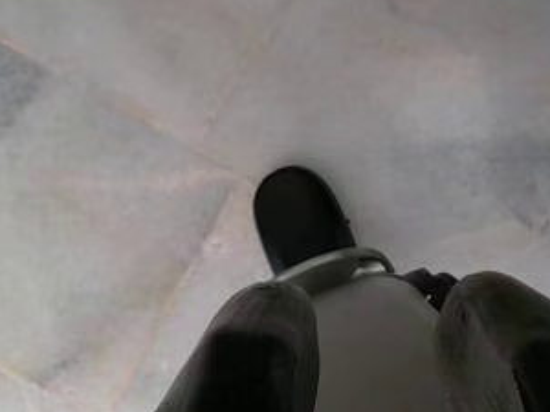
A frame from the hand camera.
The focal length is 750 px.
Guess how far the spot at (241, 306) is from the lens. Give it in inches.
about 3.4 inches
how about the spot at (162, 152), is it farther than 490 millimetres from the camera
yes
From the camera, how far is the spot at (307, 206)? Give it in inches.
about 23.3 inches
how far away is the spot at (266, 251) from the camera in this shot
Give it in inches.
about 24.0 inches
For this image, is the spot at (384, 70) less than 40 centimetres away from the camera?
no
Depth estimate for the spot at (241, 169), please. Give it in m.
about 0.624 metres
